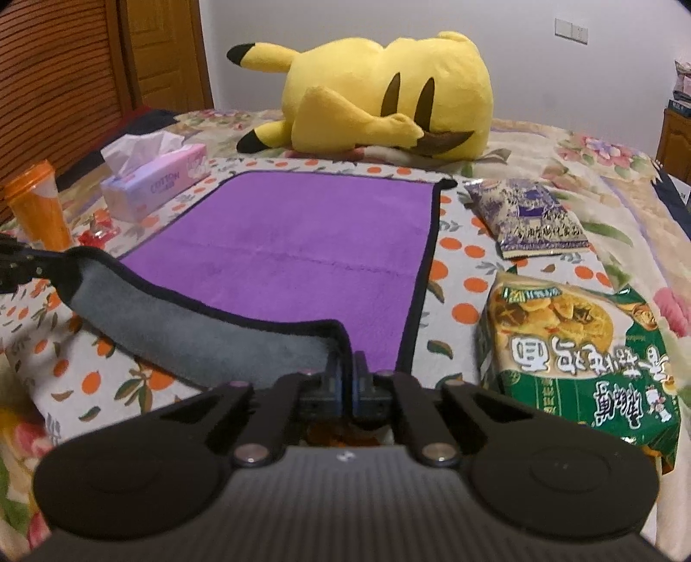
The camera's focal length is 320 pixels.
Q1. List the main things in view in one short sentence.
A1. There is a yellow plush toy, a purple cloth with a grey underside, a tissue box, an orange container, two snack bags and a black gripper.

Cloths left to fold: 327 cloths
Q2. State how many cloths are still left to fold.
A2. 327 cloths

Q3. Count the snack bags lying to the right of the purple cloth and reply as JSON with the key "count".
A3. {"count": 2}

Q4. How much distance separates the camera from the purple snack bag seen at (527, 216)?
A4. 27.2 cm

Q5. Depth of pixel (96, 355) from the viewer?
A5. 19.2 cm

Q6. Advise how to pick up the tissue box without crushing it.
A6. Grip its sides gently.

Q7. From the viewpoint of this shot, is pixel (185, 62) under 54 cm away?
A7. no

Q8. how far away is the purple snack bag seen at (527, 216) from pixel (550, 209)
A8. 3.8 cm

